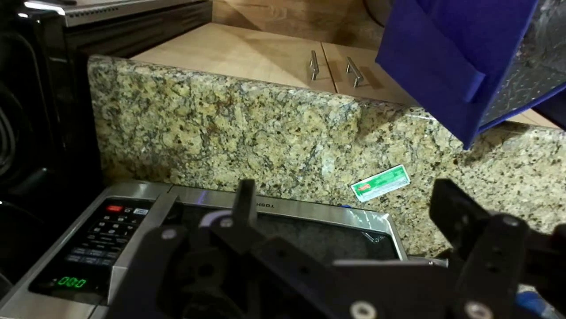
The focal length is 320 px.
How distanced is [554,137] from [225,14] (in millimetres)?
1115

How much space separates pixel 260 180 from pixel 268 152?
0.194ft

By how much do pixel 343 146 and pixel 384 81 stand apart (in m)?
0.327

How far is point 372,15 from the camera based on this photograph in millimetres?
1234

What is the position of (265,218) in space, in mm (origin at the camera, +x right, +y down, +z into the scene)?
(-32, 94, 524)

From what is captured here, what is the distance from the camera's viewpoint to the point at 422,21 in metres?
0.467

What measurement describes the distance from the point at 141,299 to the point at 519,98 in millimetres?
426

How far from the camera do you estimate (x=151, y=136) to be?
1.794 ft

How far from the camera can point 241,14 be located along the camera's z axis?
1247 mm

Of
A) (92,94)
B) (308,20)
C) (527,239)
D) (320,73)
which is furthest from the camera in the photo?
(308,20)

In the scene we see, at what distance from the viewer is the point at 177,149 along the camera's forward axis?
556mm

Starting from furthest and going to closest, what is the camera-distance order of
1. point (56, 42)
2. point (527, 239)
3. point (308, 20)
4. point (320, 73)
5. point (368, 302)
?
point (308, 20), point (320, 73), point (56, 42), point (527, 239), point (368, 302)

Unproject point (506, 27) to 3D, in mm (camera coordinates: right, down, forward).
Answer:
(216, -130, 317)

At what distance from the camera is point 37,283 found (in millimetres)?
364

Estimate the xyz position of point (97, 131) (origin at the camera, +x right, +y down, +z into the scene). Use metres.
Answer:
(-0.315, -0.048, 0.546)

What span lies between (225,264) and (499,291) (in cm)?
8.0

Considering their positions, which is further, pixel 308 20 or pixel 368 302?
pixel 308 20

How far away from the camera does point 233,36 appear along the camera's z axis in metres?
1.030

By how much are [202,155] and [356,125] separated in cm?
26.4

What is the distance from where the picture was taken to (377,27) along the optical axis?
1.252 m

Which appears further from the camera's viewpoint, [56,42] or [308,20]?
[308,20]

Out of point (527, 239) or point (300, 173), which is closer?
point (527, 239)

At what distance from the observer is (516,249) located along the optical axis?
0.310 feet
